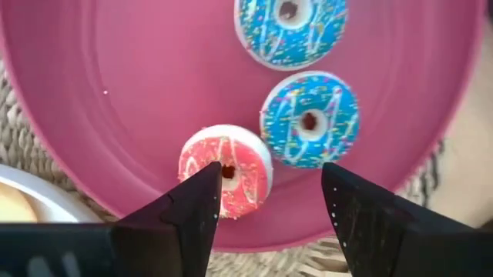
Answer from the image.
**Question:** Measuring sideways from the white plate at pixel (57,207), which edge of the frame, right or left, could a ruler reach only in the longest distance?
**Answer:** right

**Question:** To wedge a folded napkin into the gap between the small blue donut at pixel (309,111) and the red-pink donut at pixel (225,143), which side of the red-pink donut at pixel (225,143) should it go against, from the camera's view: right or left?
**Answer:** right

**Question:** If the red-pink donut at pixel (225,143) were nudged slightly to the left from the camera's view, would the red-pink donut at pixel (225,143) and the small blue donut at pixel (309,111) end up closer together or further apart?
**Answer:** further apart

**Question:** To keep the white plate at pixel (57,207) in view, which half of the photo should you cover, the right or left?
**Answer:** right

